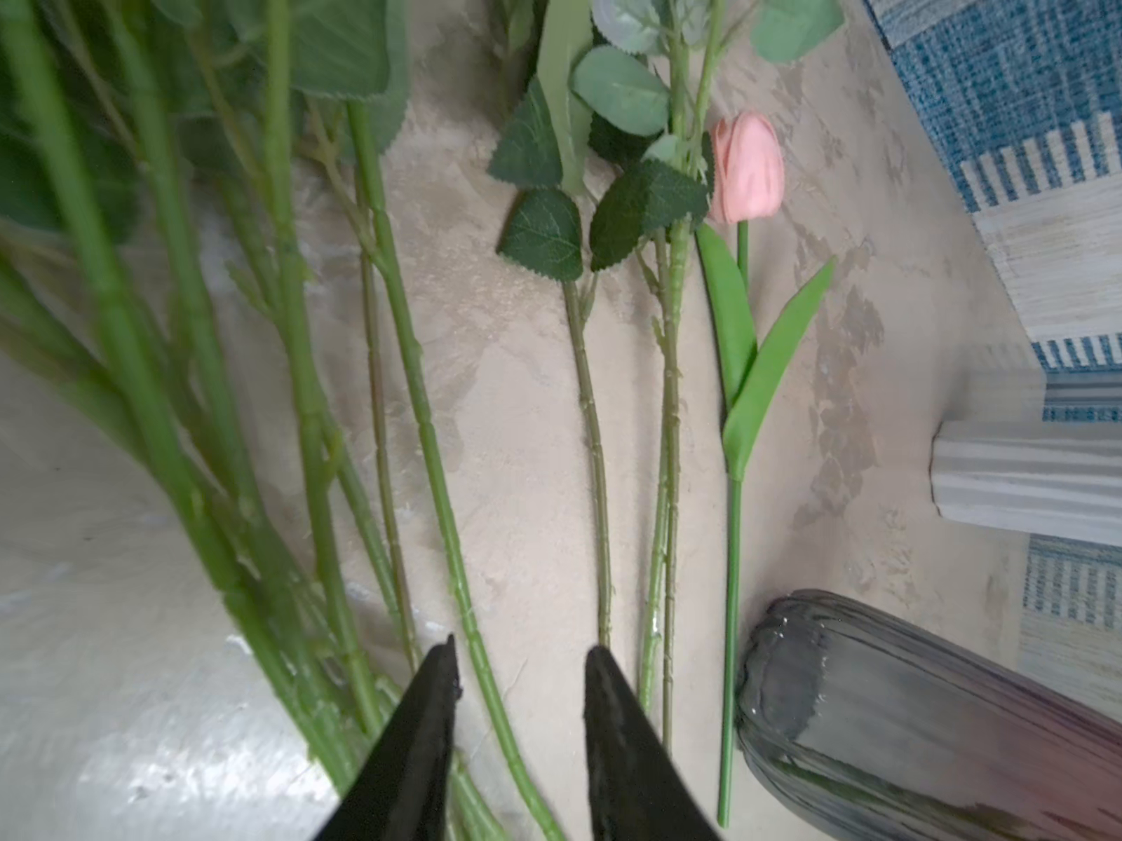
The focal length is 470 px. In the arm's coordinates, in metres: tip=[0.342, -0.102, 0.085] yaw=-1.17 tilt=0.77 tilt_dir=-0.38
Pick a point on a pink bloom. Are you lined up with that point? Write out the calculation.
Pink bloom: pixel (752, 179)
Going straight down, the gripper lands at: (411, 589)
Offset right in the image ≈ 0.141 m
Offset up in the image ≈ 0.150 m
Image right, in the arm's axes = (cos(yaw), sin(yaw)) = (cos(-1.17), sin(-1.17)) = (0.390, -0.921)
Image up, in the arm's axes = (-sin(yaw), cos(yaw)) = (0.921, 0.390)
Move = offset right * image right + offset up * image up = 0.141 * (0.390, -0.921) + 0.150 * (0.921, 0.390) = (0.193, -0.071) m
Target = tip + move = (0.342, -0.102) + (0.193, -0.071) = (0.535, -0.173) m
Length of the move = sqrt(0.193^2 + (-0.071)^2) = 0.206 m
Lined up (within 0.02 m)? 0.206 >= 0.02, so no
